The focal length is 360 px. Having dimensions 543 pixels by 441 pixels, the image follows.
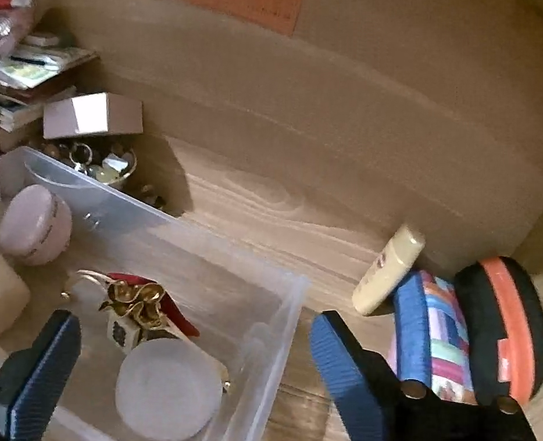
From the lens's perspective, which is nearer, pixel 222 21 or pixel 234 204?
pixel 222 21

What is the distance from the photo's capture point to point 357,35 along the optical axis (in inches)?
10.36

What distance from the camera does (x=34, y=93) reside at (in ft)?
0.765

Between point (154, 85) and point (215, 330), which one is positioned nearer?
point (215, 330)

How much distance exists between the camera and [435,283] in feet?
1.042

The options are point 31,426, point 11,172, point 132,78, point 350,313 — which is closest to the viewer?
point 31,426

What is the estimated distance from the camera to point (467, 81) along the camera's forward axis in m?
0.261

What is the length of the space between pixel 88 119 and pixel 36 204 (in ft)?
0.275

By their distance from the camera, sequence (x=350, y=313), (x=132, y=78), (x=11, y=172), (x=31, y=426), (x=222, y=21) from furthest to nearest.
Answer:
(x=350, y=313)
(x=132, y=78)
(x=222, y=21)
(x=11, y=172)
(x=31, y=426)

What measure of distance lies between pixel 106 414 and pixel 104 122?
0.719 ft

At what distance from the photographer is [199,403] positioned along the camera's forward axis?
7.42 inches

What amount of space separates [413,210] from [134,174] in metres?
0.288

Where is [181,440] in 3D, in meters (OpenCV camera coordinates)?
(-0.048, 0.135, 0.185)

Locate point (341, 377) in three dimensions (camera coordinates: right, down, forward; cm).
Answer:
(2.2, 4.4, 9.4)

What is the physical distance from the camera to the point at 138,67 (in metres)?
0.298

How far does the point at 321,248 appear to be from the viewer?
375 mm

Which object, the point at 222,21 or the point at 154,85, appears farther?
the point at 154,85

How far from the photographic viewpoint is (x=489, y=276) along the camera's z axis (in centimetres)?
28.1

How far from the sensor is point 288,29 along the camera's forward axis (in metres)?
0.270

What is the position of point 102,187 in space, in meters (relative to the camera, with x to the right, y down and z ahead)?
(-0.122, -0.025, 0.239)

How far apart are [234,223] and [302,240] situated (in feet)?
0.242

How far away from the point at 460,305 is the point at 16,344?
373 mm

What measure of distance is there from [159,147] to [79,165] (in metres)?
0.090
